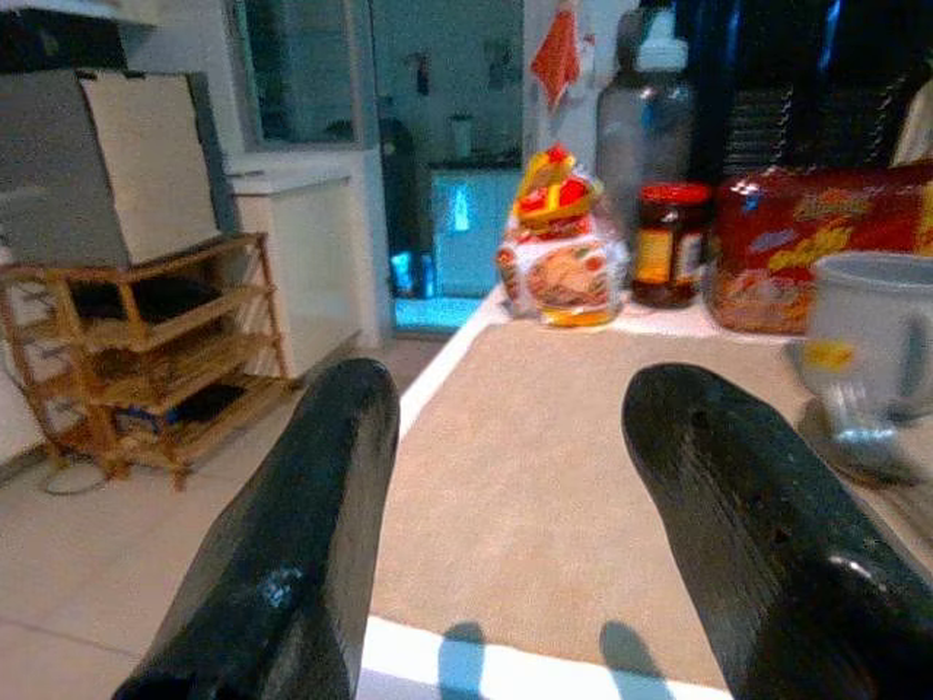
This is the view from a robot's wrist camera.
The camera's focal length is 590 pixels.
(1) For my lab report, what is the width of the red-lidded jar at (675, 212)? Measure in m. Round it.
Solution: Roughly 0.06m.
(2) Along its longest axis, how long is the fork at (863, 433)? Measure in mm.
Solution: Looks like 59mm.
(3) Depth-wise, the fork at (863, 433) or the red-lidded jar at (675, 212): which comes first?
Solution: It's the fork.
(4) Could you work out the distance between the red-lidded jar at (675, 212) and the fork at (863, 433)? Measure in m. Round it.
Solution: I'd say 0.26m.
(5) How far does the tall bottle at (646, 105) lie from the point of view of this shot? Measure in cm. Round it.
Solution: Maybe 54cm.
